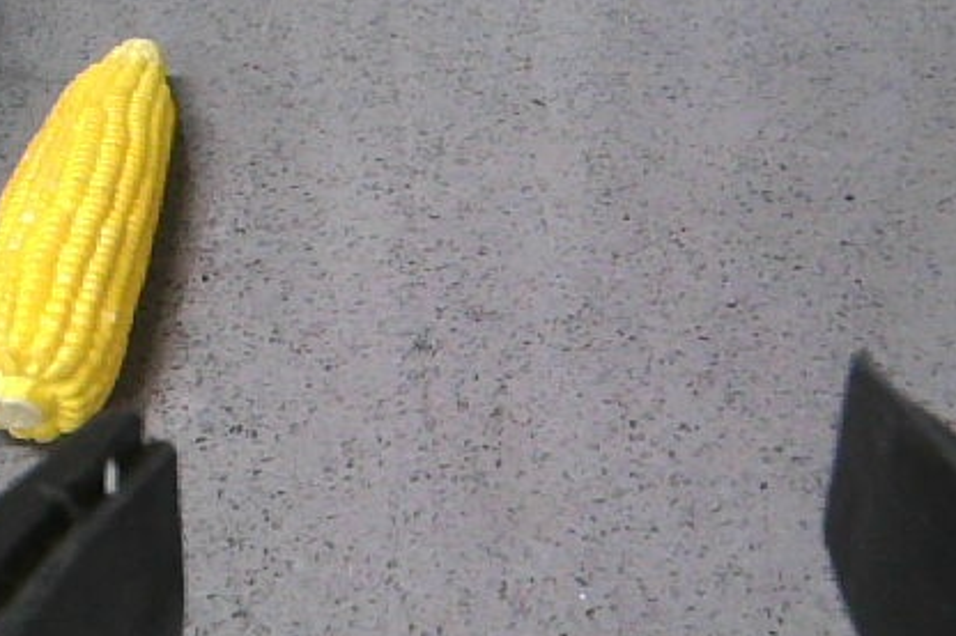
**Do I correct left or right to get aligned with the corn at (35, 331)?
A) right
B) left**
B

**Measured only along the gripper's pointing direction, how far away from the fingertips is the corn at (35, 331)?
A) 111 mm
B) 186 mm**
B

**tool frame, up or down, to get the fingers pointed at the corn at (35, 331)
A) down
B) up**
A

